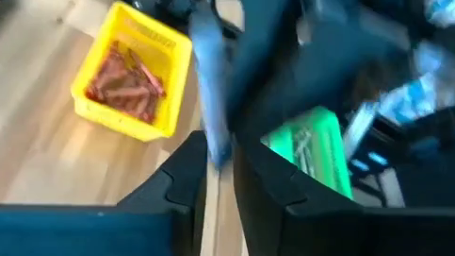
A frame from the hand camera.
(1) 16 centimeters wide hole, the yellow tray located at x=159, y=43 pass or not
(yes/no)
Solution: yes
(2) Depth comparison between the green tray located at x=306, y=142 and the yellow tray located at x=159, y=43: which is farther?
Solution: the green tray
